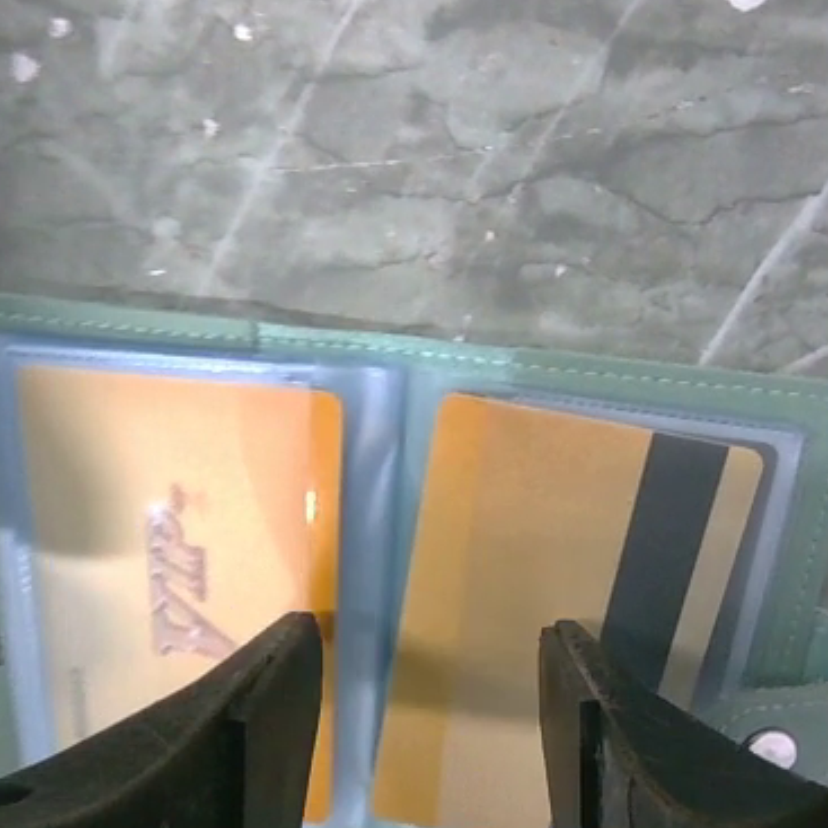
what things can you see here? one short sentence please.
there's an open green holder with two gold-coloured cards in clear sleeves, a metal snap, a grey marbled surface and two dark gripper fingers.

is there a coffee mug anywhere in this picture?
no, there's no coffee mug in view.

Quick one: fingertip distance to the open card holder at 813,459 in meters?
0.070 m

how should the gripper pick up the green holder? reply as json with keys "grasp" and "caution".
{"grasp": "pinch the stitched outer edge", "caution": "grip gently so the clear sleeves don't tear or bend"}

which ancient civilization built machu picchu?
the inca

